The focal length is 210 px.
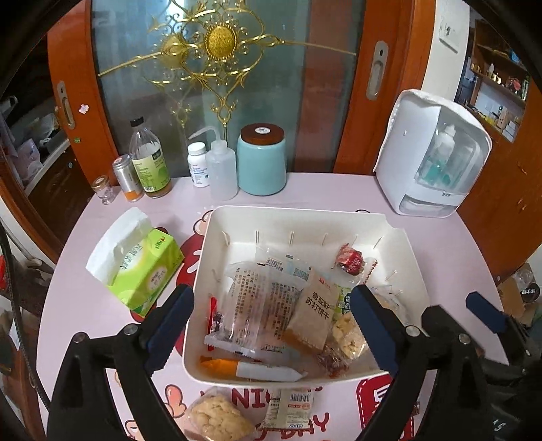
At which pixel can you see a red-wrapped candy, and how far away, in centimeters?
[351,260], 32.8 centimeters

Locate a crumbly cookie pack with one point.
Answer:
[217, 419]

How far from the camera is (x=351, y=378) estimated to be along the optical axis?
173 mm

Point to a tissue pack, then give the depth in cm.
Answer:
[136, 265], 25.8 cm

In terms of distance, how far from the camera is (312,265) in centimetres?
35.3

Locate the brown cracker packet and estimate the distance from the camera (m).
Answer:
(313, 317), 0.249 m

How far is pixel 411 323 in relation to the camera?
0.240 m

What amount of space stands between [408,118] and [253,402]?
22.67 inches

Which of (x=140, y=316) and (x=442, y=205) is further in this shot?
(x=442, y=205)

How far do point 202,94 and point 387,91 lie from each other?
44.0cm

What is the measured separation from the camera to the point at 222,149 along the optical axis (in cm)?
37.1

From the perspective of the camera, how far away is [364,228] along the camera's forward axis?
34.3 cm

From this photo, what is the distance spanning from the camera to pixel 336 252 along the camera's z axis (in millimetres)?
371

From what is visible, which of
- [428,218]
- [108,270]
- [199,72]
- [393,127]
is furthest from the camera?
[428,218]

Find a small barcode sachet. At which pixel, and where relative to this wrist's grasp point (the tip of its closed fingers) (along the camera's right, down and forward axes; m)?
(288, 407), offset (0.025, 0.194, 0.065)

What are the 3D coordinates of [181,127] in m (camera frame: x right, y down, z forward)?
(-0.220, -0.254, 0.442)

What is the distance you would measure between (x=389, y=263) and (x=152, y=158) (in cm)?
51.2

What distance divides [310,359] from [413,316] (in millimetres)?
170

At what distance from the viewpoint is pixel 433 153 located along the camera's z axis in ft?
1.052

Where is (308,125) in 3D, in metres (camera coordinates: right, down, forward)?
(0.099, -0.264, 0.474)

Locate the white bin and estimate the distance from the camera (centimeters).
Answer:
(405, 251), 28.8 centimeters

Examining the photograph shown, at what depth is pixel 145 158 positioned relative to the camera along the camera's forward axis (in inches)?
14.24

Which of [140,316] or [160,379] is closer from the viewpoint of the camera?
[160,379]
